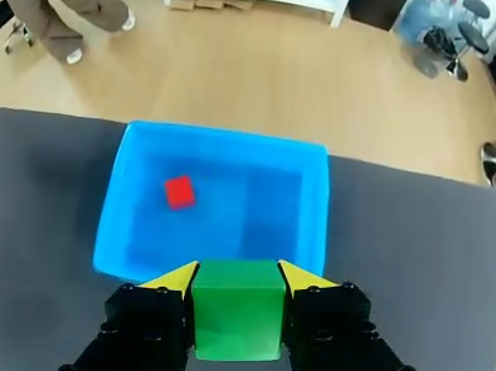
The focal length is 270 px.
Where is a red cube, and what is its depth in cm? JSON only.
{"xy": [181, 190], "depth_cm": 29.5}
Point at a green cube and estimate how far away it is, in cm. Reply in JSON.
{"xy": [237, 311], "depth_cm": 8.6}
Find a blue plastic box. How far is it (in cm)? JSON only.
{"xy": [115, 211], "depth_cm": 25.2}
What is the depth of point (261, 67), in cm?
129.9
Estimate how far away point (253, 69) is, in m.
1.290
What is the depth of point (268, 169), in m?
0.338
